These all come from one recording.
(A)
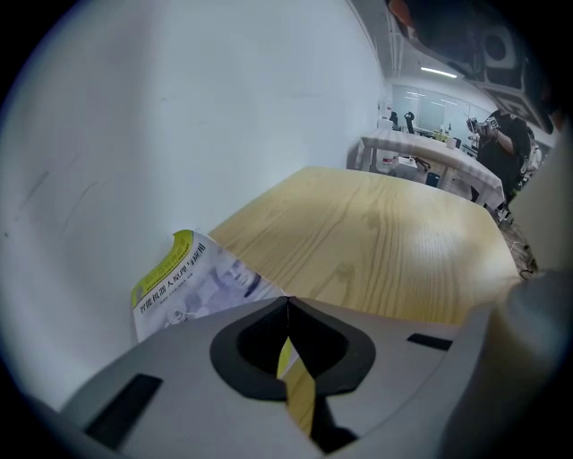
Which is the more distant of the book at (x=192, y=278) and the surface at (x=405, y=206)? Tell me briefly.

The surface at (x=405, y=206) is farther.

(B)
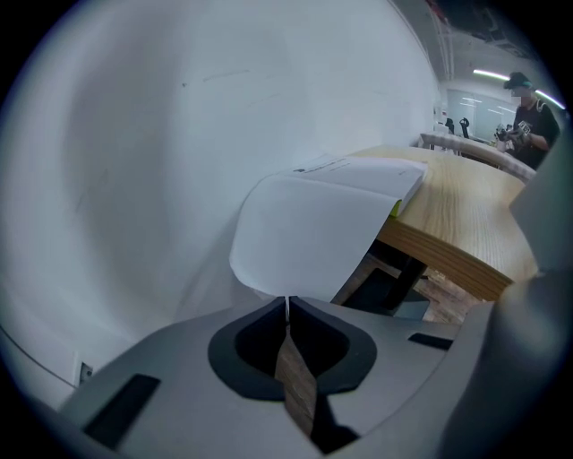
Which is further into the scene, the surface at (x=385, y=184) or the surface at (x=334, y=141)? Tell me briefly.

It would be the surface at (x=334, y=141).

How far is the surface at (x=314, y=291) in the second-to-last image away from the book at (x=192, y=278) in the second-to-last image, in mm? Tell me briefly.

Approximately 174mm.

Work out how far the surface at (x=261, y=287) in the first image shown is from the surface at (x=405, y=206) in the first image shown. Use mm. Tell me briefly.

I'd say 316mm.

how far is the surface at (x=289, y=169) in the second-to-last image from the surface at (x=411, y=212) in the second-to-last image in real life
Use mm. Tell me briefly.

363mm or so.

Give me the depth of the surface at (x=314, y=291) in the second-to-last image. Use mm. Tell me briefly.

It's roughly 149mm from the lens.

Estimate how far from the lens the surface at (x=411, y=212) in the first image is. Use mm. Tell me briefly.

217mm, roughly.

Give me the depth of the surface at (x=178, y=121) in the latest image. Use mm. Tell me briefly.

Roughly 163mm.

